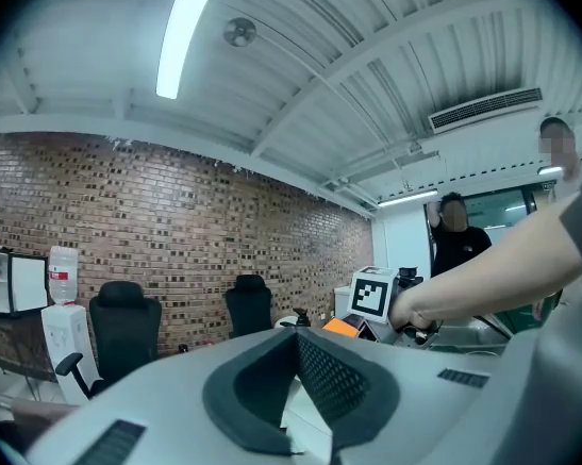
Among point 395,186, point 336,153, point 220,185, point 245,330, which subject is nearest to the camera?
point 245,330

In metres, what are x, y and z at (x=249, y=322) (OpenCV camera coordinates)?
(-0.599, 1.256, 2.009)

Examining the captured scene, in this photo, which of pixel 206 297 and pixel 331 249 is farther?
pixel 331 249

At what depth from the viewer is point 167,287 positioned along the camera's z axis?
1.763 meters

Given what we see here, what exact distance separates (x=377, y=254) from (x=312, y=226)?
3.201m

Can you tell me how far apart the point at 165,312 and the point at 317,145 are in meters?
3.783

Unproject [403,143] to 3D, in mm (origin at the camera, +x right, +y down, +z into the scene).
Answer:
(2061, -1733, 2442)

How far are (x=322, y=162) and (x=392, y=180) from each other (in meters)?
2.265

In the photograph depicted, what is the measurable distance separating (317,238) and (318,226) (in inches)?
12.90

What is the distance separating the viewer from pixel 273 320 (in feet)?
8.782

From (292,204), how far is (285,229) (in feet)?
1.941

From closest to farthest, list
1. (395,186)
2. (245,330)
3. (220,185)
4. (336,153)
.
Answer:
(245,330)
(220,185)
(336,153)
(395,186)

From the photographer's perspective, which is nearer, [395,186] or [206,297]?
[206,297]

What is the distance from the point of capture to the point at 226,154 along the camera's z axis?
266.1cm

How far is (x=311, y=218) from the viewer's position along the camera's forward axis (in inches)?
147.38

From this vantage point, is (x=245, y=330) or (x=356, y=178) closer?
(x=245, y=330)

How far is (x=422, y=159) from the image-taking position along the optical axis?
103.80 inches

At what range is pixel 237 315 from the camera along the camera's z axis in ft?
6.394

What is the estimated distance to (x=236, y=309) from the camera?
77.53 inches

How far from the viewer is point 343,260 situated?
14.084ft

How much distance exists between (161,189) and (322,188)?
3.411 m

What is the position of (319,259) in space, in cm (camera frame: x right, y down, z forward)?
(67.9, 62.7, 370.3)

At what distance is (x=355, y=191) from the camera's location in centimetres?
415.3
